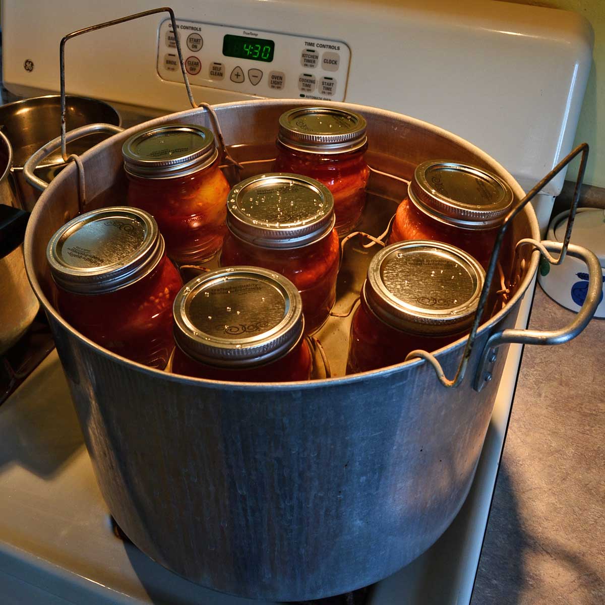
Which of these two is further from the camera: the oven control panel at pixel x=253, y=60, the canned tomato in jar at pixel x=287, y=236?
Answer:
The oven control panel is farther.
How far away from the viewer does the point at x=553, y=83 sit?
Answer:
83.1 cm or so.
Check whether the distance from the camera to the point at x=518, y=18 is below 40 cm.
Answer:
No.
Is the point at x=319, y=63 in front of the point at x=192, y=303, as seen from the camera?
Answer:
No.
